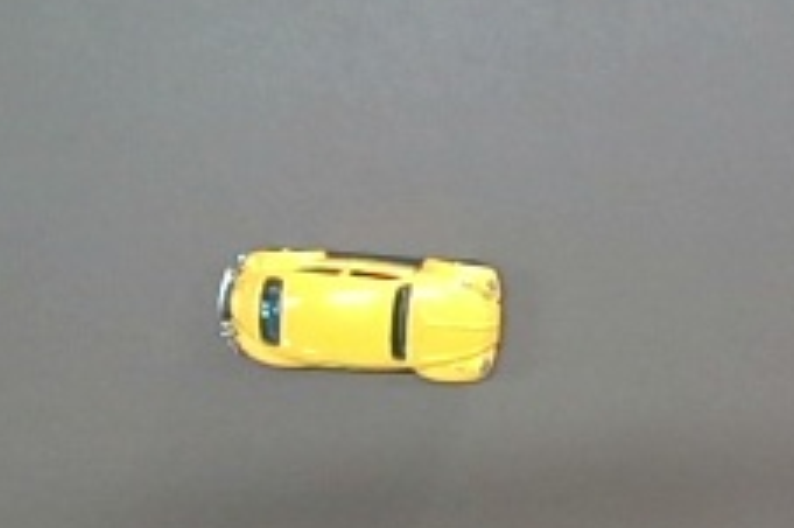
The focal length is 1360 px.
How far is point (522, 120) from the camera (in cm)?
53.8
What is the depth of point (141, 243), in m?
0.541
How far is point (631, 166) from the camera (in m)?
0.542
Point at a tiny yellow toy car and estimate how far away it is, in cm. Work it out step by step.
Location: (302, 309)
Opposite edges: (218, 303), (500, 325)
Size in pixels = sqrt((500 - 218)**2 + (325 - 303)**2) = 283 px
Real size ~ 11.0 cm
Distance = focal length * real size / size in pixels = 1360 * 11.0 / 283 = 52.9 cm
